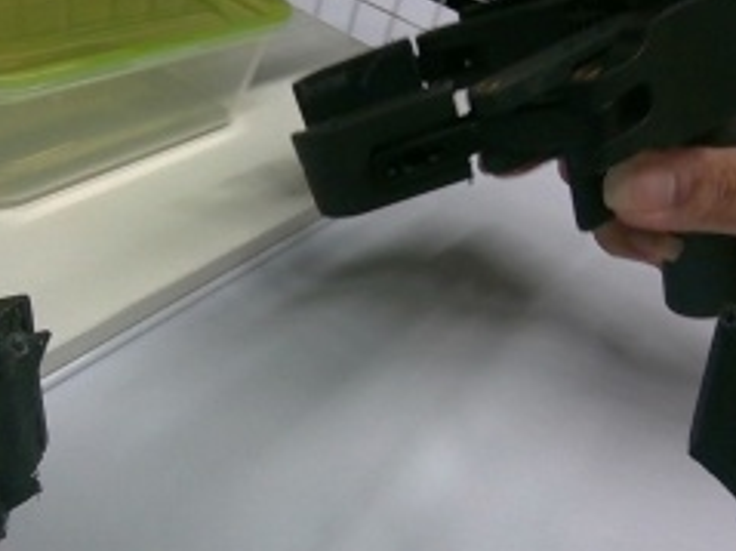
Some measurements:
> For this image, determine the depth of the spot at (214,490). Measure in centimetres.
16.9
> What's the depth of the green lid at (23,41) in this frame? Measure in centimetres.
27.6
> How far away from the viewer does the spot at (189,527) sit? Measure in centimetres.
15.9
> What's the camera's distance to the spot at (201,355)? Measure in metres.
0.202
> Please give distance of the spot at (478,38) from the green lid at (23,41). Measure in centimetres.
19.5
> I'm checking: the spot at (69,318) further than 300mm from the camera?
No
